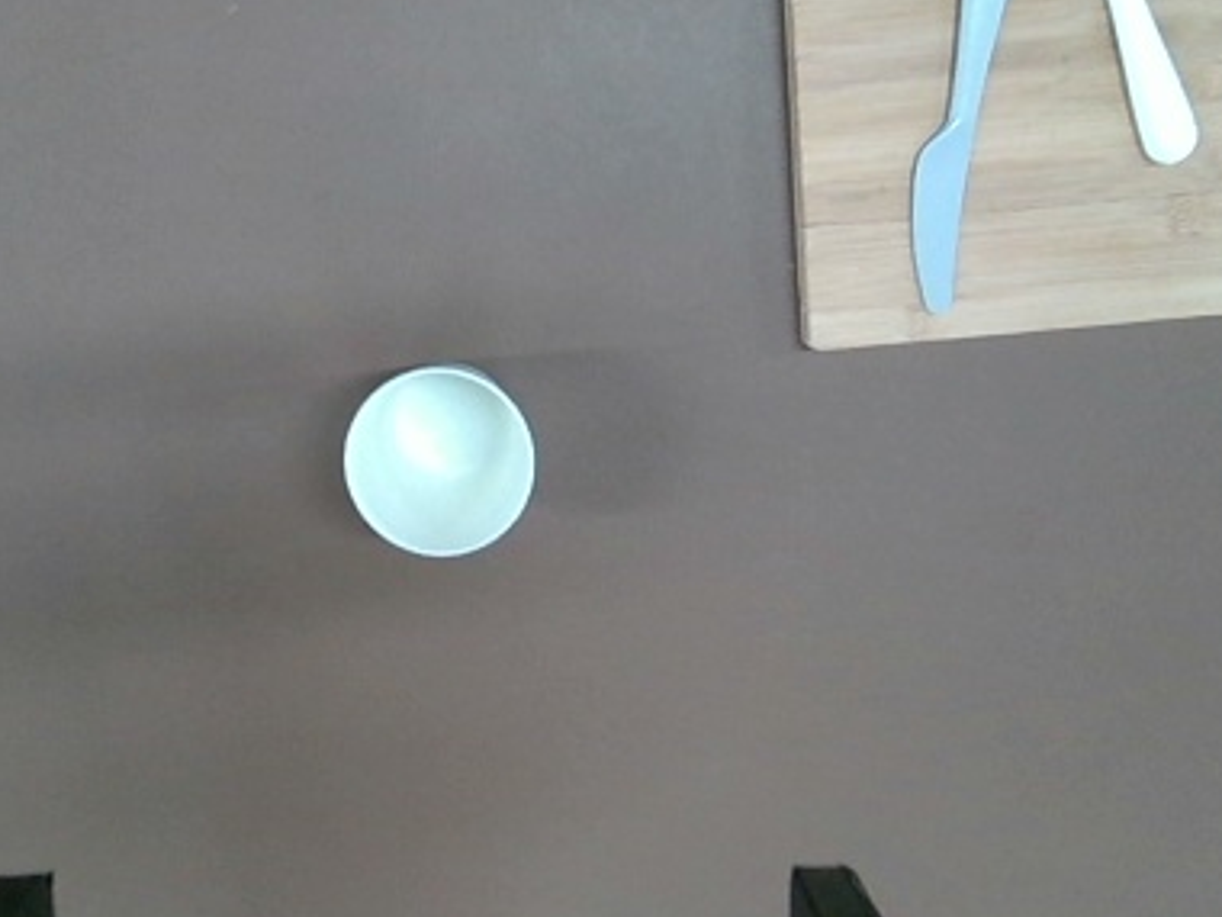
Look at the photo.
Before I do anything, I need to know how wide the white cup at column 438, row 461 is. Approximately 78 mm.
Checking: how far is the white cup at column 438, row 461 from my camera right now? Approximately 566 mm.
